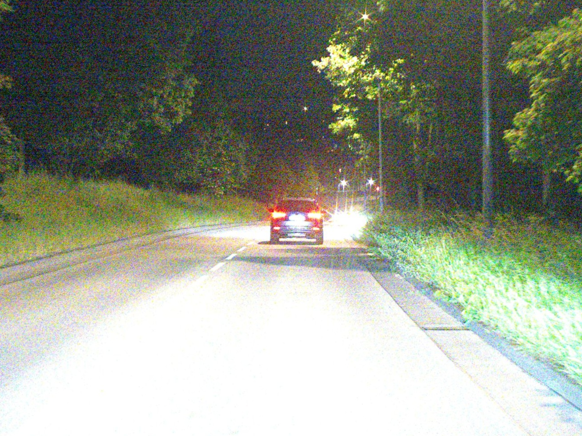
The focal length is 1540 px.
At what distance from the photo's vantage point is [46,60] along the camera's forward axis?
52.9m

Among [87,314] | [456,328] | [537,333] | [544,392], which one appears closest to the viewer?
[544,392]

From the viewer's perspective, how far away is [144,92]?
5364 centimetres

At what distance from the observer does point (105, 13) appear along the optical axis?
53800mm

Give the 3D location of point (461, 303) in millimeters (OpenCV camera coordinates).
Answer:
(2257, 1125, 20363)

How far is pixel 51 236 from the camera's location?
33.7 m

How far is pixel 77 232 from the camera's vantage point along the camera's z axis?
3687 centimetres

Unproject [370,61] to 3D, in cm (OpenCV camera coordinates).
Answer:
(280, -547, 5423)

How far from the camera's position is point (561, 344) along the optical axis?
42.9 ft

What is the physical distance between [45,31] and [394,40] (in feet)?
47.2

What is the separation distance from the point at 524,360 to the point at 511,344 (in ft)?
3.48

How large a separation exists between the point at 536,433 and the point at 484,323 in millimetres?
7568

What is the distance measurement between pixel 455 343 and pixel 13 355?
4719 millimetres

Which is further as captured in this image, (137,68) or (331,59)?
(331,59)

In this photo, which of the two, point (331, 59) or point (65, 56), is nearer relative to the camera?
point (65, 56)

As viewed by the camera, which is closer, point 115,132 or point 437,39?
point 437,39

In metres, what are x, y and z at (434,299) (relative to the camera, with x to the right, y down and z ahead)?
(2.14, 1.21, 23.02)

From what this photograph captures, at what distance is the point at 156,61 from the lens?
53559 millimetres

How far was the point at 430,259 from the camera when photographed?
27.0m

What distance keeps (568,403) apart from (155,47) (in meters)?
45.1

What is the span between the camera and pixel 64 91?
52.5m

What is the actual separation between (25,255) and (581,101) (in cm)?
1888

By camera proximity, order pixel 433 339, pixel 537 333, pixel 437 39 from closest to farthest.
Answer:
1. pixel 537 333
2. pixel 433 339
3. pixel 437 39
